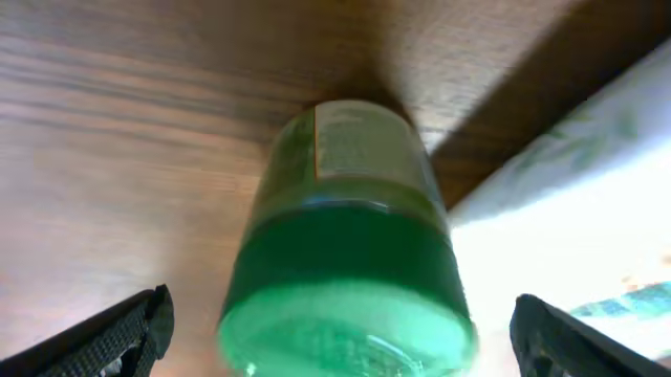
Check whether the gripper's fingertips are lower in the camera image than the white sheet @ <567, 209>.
Yes.
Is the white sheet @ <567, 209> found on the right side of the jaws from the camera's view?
yes
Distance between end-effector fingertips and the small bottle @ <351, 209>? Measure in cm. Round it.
Distance is 3 centimetres.
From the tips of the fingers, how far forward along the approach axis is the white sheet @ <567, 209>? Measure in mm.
Approximately 28 millimetres.
